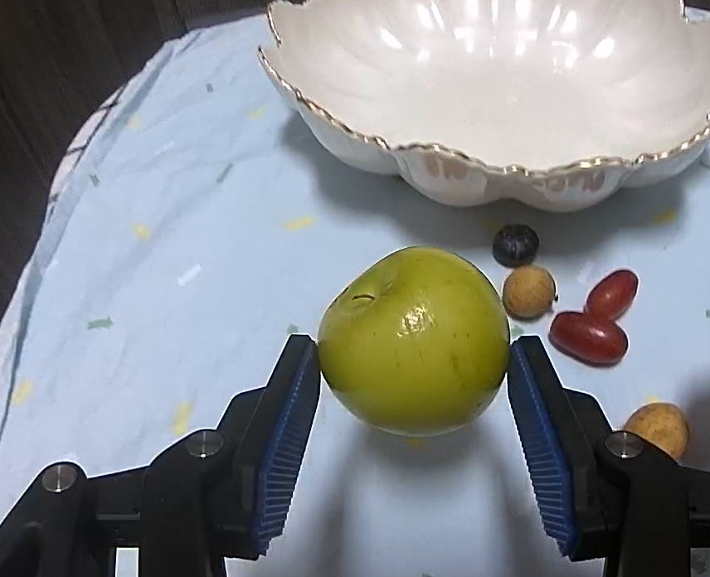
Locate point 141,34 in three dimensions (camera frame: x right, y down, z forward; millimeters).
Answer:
(-300, -330, 587)

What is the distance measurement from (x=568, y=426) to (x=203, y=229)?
22.7 centimetres

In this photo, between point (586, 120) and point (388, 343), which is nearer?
point (388, 343)

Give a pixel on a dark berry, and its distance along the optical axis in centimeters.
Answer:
[517,243], 22.4 centimeters

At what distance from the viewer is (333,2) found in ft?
1.042

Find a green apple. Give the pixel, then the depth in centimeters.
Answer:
(415,341), 10.7 centimeters

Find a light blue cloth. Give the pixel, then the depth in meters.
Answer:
[187, 237], 0.264 meters

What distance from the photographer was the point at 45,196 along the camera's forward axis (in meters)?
0.822

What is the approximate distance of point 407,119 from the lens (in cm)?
29.8

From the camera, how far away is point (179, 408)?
0.206 meters

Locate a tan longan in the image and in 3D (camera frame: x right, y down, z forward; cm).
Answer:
[529, 293], at (7.2, 0.3, 20.3)

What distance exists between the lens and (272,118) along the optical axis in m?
0.317

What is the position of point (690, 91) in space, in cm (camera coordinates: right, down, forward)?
(19.8, -11.3, 23.8)

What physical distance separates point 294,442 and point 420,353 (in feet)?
0.107

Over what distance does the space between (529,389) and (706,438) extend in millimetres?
134

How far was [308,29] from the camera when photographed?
300 mm

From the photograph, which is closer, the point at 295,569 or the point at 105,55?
the point at 295,569

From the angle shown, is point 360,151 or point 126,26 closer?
point 360,151

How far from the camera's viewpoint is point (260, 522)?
2.79 inches

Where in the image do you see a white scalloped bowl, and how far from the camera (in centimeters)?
[503, 171], 18.9 centimeters

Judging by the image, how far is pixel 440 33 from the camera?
34.4 centimetres

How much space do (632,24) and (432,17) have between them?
5.98 inches
